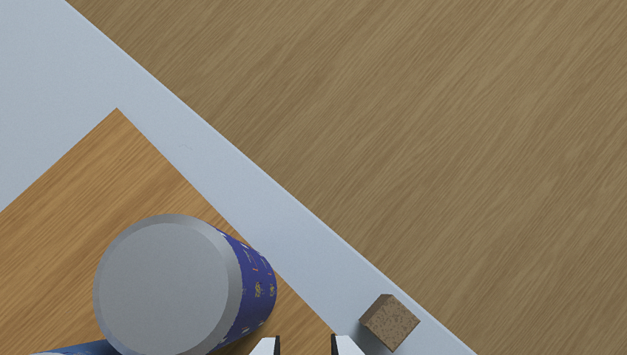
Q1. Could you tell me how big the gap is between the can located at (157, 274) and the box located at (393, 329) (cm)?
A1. 5

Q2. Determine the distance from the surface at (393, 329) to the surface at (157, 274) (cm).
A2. 12

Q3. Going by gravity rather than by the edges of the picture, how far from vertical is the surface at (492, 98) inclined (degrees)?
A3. 90

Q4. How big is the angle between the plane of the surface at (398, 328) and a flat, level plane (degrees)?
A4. 0

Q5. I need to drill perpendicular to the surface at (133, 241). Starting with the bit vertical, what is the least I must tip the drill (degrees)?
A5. 0

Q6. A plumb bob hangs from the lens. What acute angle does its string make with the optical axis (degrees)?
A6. 12

